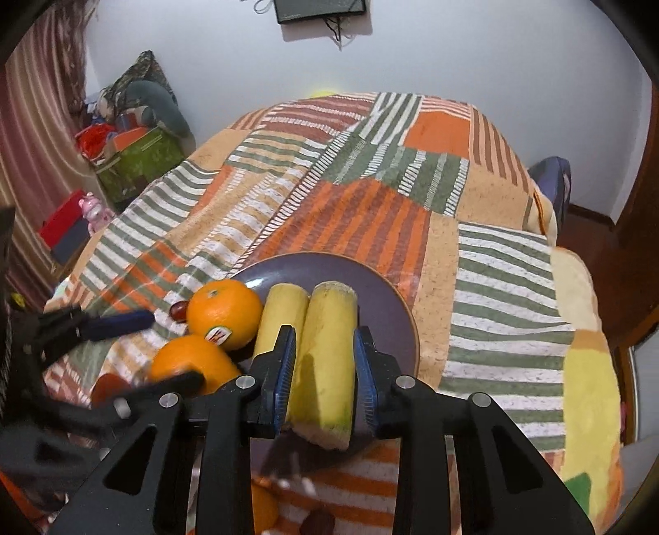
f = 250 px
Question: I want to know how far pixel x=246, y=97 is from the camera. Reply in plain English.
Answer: The image puts pixel x=246, y=97 at a depth of 109.6 centimeters.

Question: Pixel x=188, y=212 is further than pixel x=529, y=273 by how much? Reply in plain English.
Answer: Taking pixel x=529, y=273 as the reference, pixel x=188, y=212 is farther away by 15.8 centimeters.

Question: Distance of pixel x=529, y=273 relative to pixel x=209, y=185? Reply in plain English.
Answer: The vector from pixel x=209, y=185 to pixel x=529, y=273 has a length of 47.1 centimeters.

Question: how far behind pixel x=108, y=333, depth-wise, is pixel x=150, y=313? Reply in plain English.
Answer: The camera's distance to pixel x=150, y=313 is greater than its distance to pixel x=108, y=333 by 2.9 centimeters.

